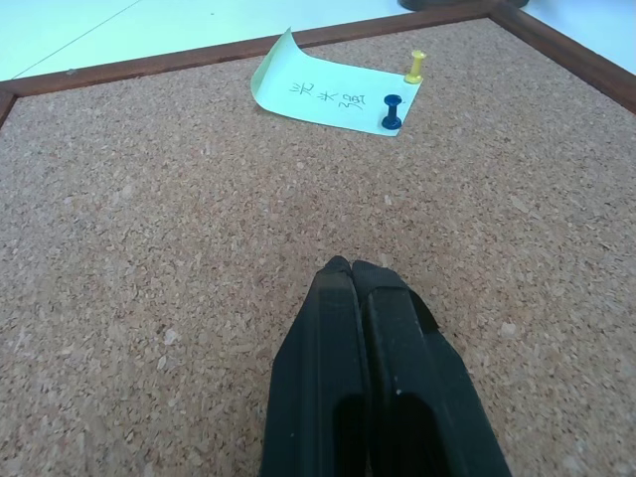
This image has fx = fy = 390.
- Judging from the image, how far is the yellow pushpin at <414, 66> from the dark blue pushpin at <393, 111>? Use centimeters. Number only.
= 3.9
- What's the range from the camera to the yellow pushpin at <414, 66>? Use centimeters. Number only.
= 17.9
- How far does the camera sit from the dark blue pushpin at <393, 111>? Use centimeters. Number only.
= 15.7
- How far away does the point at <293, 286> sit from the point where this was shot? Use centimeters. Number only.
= 11.2
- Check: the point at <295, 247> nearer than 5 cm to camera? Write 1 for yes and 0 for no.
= 0
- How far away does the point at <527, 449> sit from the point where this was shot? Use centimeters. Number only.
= 8.1
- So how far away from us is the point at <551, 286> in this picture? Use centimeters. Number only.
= 10.6
